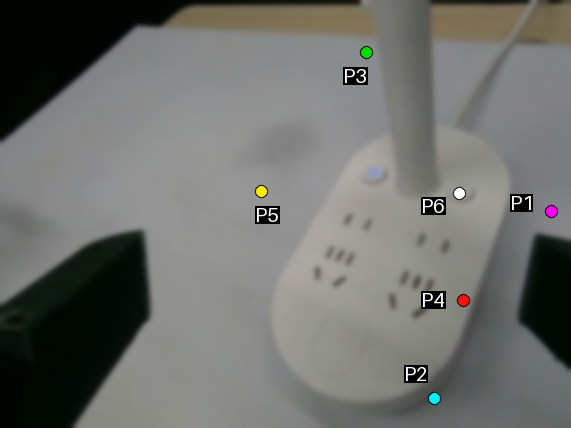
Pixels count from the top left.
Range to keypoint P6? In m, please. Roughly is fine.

~0.21 m

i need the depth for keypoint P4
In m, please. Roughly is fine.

~0.18 m

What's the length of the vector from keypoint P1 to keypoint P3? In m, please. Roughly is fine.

~0.23 m

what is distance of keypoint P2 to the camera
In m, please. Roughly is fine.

~0.19 m

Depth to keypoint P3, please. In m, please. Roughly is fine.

~0.37 m

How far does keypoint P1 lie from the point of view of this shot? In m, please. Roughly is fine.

~0.22 m

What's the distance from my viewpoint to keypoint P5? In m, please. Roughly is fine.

~0.31 m

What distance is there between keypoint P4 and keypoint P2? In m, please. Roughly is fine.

~0.05 m

